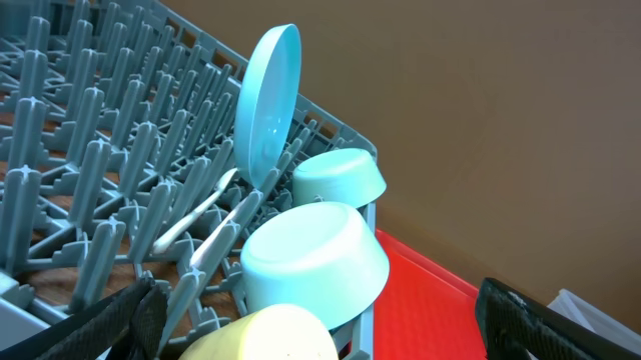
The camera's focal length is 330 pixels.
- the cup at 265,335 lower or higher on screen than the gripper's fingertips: Lower.
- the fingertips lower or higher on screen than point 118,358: Higher.
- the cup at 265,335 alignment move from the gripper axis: Left by 2.5 cm, then down by 6.1 cm.
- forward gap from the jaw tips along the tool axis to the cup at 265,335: 3.4 cm.
